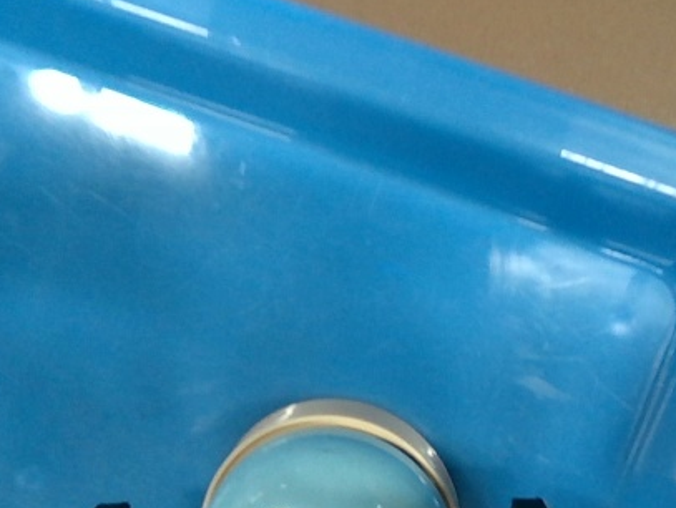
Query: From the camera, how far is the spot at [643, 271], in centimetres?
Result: 14.9
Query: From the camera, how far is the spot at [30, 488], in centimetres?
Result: 17.4
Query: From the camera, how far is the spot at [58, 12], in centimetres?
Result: 14.2
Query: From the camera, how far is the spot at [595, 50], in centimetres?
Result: 15.4
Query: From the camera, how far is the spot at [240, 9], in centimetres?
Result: 12.8
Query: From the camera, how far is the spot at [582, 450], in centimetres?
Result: 15.4
